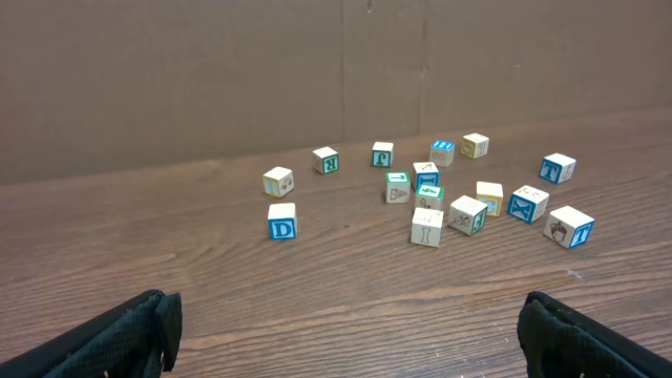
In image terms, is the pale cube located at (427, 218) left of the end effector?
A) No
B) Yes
A
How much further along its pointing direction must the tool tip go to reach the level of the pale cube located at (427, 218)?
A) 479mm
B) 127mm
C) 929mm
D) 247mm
D
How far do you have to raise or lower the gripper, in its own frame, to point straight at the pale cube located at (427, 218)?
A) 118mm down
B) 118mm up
A
